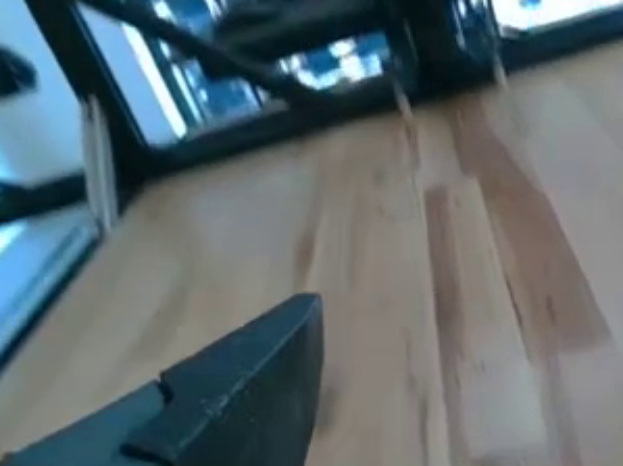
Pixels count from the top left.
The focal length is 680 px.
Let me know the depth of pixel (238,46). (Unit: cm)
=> 108.6 centimetres.
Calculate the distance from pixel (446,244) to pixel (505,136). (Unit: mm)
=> 166 millimetres.
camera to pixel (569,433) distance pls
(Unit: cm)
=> 27.9 centimetres.
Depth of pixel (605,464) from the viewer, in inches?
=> 10.2 inches.
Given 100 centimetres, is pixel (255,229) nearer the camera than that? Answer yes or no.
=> Yes.
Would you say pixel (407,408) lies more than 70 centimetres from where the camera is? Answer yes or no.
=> No.
